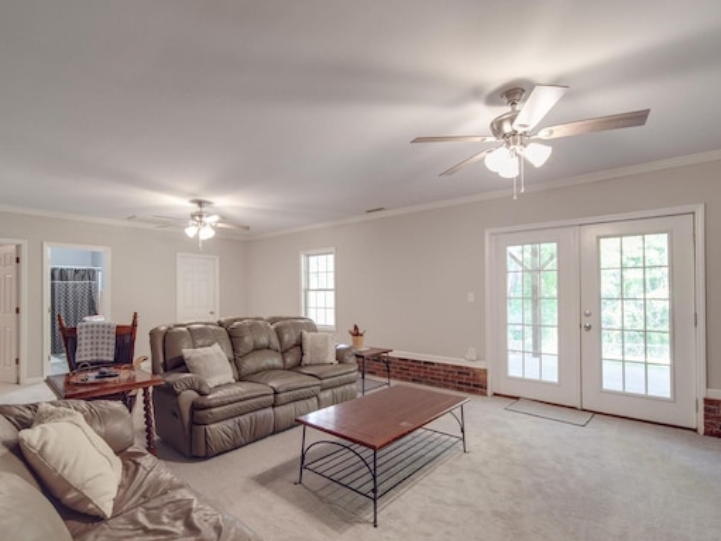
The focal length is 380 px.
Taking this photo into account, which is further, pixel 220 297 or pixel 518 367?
pixel 220 297

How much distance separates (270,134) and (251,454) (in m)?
2.51

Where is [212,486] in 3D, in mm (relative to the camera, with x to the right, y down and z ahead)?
(-1006, 1465, 2436)

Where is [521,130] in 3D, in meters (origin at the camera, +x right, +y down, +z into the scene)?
(0.95, -0.83, 2.37)

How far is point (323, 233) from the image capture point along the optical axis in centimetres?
647

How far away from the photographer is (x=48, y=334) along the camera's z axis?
509 cm

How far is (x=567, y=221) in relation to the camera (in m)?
4.19

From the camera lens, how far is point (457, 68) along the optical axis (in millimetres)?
2107

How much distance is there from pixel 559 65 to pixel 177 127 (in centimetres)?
245

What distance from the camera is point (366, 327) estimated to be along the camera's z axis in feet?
19.2

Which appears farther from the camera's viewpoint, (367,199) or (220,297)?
(220,297)

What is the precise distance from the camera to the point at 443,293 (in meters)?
5.04

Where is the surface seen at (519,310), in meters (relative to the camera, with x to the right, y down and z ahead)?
(1.85, 0.48, 4.52)

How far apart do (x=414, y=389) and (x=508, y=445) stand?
88 centimetres

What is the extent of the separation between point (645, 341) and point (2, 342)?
8047mm

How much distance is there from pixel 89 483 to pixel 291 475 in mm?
1475

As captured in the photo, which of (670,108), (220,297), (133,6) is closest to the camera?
(133,6)

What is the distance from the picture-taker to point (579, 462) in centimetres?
289

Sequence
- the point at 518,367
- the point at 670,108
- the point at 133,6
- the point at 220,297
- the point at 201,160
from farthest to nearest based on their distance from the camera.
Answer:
the point at 220,297 > the point at 518,367 > the point at 201,160 > the point at 670,108 > the point at 133,6

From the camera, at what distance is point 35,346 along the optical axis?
503cm

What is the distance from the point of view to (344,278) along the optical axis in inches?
243

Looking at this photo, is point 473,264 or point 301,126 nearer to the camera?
point 301,126

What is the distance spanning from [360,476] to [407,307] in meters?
3.01
